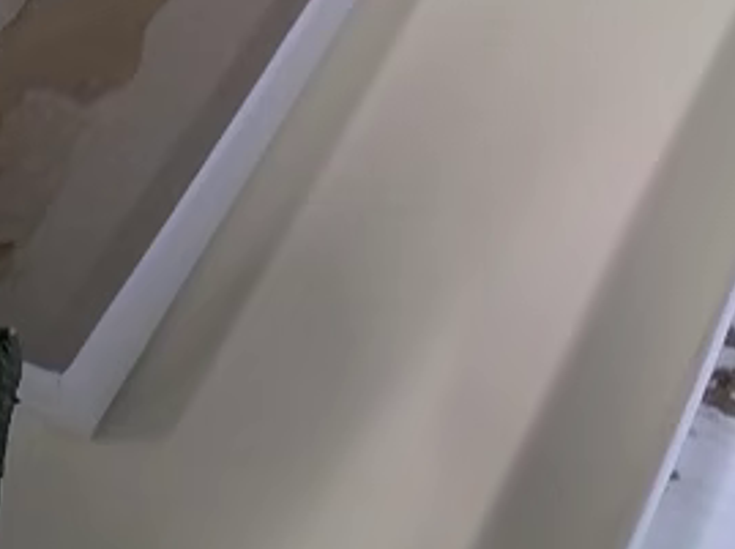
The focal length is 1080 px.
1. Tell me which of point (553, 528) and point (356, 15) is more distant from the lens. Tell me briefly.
The farther one is point (356, 15).
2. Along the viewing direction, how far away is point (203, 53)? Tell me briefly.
About 0.221 metres from the camera.
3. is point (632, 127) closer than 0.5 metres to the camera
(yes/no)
Yes
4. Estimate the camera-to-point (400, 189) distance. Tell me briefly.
That's 0.201 metres.
